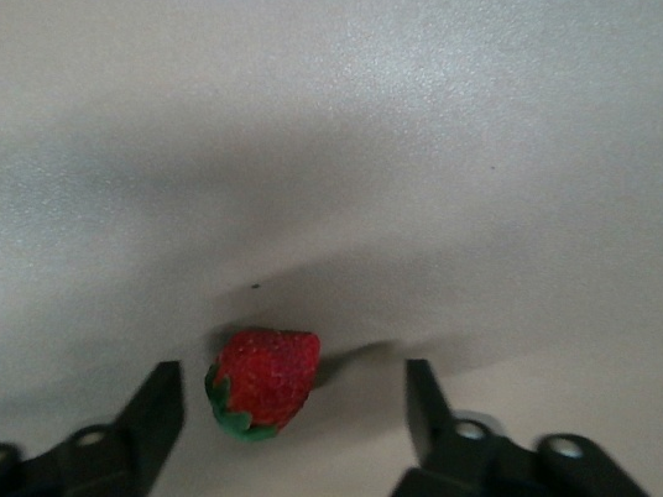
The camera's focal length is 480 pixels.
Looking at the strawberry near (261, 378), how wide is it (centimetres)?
About 3.3 centimetres.
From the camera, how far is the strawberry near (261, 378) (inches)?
Roughly 5.8 inches.
